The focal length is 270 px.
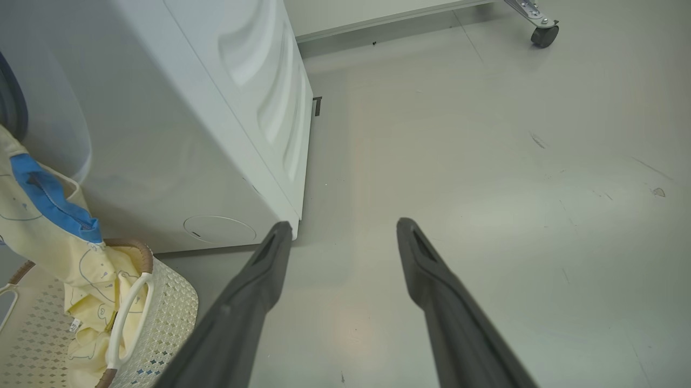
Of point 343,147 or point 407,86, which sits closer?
point 343,147

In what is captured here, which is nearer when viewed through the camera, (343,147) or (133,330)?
(133,330)

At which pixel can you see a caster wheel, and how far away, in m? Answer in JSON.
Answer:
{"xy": [542, 34], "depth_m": 0.648}

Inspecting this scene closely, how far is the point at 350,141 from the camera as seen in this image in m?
0.60

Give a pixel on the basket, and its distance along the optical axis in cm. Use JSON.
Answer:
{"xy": [172, 313], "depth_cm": 37.8}

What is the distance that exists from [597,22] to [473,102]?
0.49 m

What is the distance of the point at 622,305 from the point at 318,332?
41.2 cm

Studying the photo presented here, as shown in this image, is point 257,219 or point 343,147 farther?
point 343,147

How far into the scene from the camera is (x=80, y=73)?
0.661 feet

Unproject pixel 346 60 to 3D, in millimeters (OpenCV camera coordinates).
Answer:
(10, -409, 810)

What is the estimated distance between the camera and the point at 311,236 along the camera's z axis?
48.1cm

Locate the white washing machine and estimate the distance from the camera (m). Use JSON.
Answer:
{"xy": [178, 135], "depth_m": 0.259}

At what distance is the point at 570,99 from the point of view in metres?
0.55

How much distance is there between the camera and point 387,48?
2.640 feet

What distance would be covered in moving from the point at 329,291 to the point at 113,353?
0.883 feet

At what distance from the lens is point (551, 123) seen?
52.8 centimetres

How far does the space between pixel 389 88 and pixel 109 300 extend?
70.0 centimetres

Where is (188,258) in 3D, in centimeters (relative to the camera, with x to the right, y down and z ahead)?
(-30.0, 12.6, 50.9)

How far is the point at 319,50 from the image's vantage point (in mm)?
848

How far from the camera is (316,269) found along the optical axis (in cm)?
44.3
